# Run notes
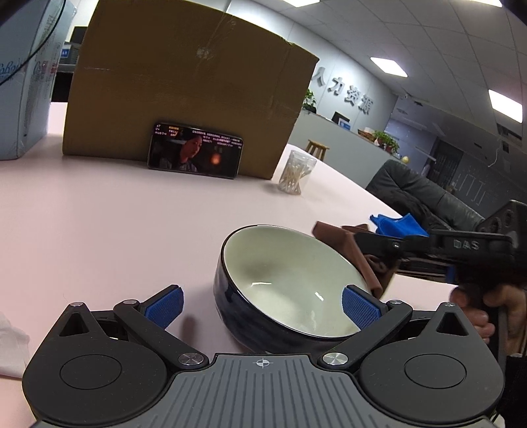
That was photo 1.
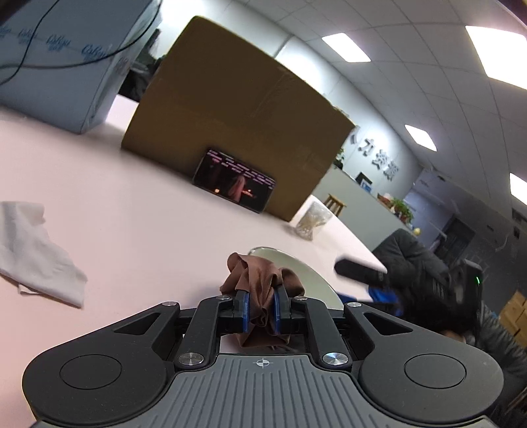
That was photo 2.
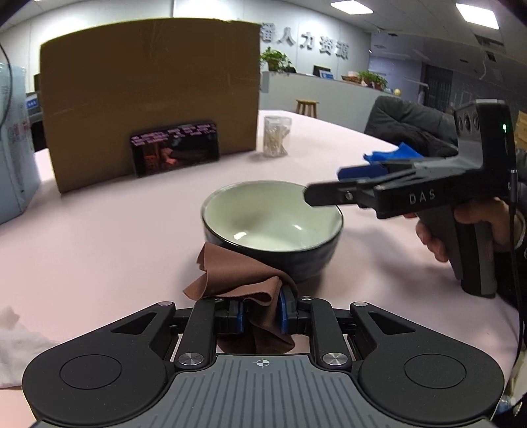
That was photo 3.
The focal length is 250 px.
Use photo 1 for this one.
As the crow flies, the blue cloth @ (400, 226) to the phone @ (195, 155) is 43.1 centimeters.
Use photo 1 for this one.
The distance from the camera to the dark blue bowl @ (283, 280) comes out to 20.0 centimeters.
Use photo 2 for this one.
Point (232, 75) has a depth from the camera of 37.5 centimeters.
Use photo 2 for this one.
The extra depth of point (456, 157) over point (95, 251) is 288.3 centimeters.
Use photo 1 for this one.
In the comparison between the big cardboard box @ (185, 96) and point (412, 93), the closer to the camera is the big cardboard box @ (185, 96).
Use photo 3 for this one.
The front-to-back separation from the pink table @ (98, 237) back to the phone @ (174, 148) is 15.1 centimeters.
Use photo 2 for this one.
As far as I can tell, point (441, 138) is 298.7 centimeters from the camera.
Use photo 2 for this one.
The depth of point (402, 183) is 473.8 centimeters.
